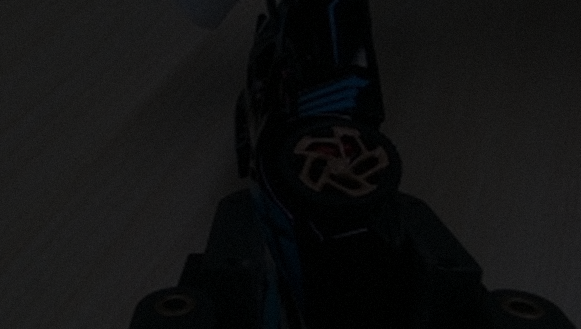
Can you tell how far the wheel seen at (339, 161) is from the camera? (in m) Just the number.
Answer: 0.075
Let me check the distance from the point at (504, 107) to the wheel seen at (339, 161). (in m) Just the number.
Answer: 0.140
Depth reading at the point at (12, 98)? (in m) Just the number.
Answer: 0.214
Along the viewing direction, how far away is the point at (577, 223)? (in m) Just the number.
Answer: 0.153
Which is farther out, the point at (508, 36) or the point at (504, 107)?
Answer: point at (508, 36)
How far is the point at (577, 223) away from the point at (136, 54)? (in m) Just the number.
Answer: 0.194
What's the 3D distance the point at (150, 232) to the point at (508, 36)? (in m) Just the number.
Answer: 0.177
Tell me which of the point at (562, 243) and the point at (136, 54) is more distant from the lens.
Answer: point at (136, 54)
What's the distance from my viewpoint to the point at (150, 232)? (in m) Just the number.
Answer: 0.160
